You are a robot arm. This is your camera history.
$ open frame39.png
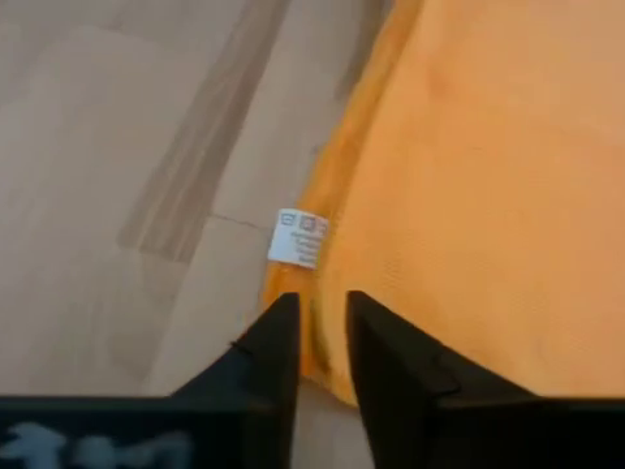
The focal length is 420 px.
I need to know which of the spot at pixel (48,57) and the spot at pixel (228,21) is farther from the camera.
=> the spot at pixel (228,21)
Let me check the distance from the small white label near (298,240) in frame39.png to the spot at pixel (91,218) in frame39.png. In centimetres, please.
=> 7.5 cm
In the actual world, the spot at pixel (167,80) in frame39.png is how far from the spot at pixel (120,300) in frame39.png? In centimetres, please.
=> 10.2 cm
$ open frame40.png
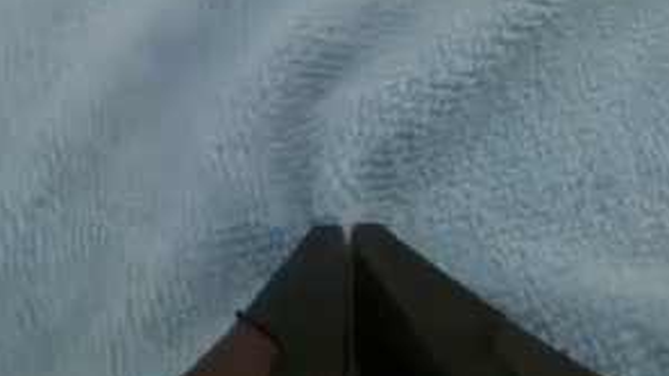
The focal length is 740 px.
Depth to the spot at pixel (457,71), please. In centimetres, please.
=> 11.9 cm
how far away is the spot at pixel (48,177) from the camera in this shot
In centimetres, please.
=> 11.2 cm
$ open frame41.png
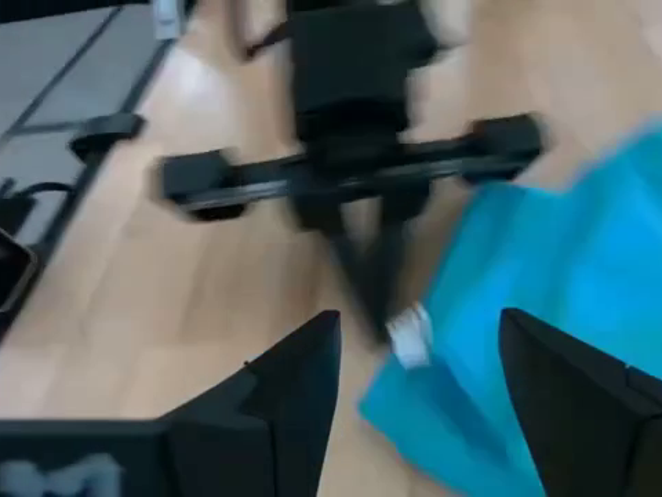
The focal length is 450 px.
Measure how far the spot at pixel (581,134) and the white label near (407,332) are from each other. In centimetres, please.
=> 17.7 cm
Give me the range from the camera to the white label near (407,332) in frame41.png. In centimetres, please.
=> 20.4 cm
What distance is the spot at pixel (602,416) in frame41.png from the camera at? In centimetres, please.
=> 6.1 cm
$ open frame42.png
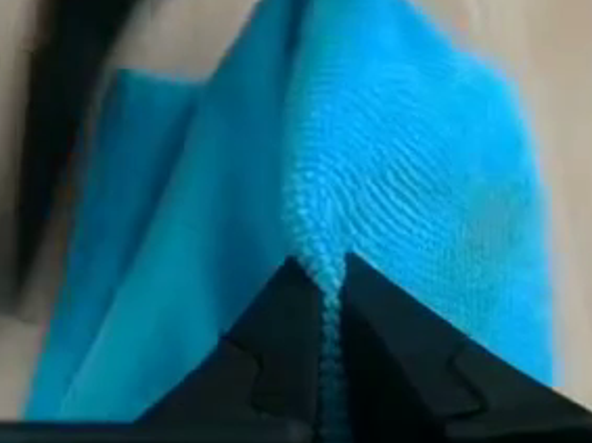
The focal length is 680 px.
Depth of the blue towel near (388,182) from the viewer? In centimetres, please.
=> 11.5 cm
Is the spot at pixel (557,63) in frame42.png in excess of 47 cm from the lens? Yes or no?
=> no
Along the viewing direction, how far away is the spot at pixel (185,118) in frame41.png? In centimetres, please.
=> 37.4 cm
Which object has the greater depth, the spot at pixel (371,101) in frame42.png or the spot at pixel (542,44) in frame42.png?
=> the spot at pixel (542,44) in frame42.png
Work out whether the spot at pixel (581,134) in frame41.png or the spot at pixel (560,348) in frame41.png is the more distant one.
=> the spot at pixel (581,134) in frame41.png
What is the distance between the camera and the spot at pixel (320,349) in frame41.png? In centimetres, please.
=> 8.3 cm
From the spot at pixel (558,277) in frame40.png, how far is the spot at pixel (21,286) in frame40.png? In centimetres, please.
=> 7.7 cm
